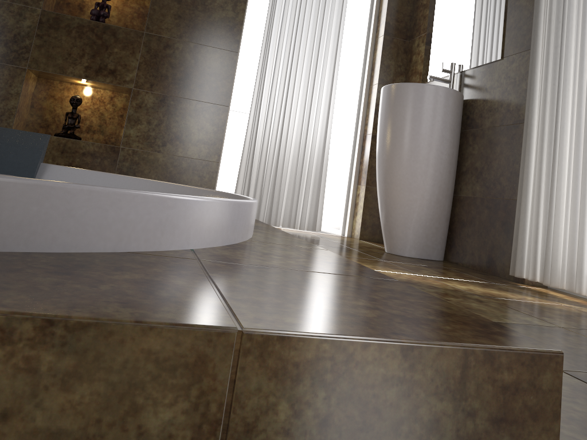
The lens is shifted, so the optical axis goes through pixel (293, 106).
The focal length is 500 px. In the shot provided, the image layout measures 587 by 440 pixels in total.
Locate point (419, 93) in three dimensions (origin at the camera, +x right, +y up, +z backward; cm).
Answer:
(66, 7, -260)

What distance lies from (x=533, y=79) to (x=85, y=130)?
8.48 ft

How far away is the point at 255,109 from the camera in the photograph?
3.13m

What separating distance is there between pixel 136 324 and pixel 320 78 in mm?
2971

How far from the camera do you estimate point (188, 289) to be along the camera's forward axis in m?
0.53

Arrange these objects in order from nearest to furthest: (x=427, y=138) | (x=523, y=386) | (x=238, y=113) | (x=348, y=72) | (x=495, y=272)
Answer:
1. (x=523, y=386)
2. (x=495, y=272)
3. (x=427, y=138)
4. (x=348, y=72)
5. (x=238, y=113)

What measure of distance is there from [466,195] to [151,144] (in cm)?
182

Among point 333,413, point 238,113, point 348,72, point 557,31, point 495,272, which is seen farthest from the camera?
point 238,113

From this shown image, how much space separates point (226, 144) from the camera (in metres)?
5.58

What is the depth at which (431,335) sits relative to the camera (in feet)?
1.58

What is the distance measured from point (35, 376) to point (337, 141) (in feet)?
11.4

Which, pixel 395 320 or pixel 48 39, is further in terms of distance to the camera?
pixel 48 39

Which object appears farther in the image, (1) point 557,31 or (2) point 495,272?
(2) point 495,272

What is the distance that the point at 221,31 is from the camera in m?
3.18

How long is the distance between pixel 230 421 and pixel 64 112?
306cm

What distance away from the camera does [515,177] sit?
2.30 meters

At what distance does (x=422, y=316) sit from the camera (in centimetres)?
56

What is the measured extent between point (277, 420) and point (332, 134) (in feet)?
11.4

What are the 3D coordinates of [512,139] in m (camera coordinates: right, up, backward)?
(1.04, -0.16, -2.36)

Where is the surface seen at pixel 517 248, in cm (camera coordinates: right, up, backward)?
(95, -61, -211)

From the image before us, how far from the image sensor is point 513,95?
241 centimetres

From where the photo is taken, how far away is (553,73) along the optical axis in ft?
6.98

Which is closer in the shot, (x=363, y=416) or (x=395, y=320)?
(x=363, y=416)
